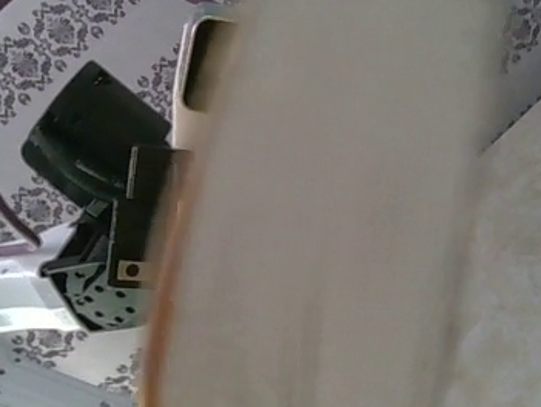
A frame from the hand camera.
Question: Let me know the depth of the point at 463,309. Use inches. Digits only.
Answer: 24.9

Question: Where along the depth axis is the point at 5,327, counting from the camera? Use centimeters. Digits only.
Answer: 42.8

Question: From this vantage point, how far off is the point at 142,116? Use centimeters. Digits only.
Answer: 33.5

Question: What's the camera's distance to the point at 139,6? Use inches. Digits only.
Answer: 28.9

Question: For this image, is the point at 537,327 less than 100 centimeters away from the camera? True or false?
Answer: true

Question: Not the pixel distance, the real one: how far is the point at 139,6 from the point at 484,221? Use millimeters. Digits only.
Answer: 486

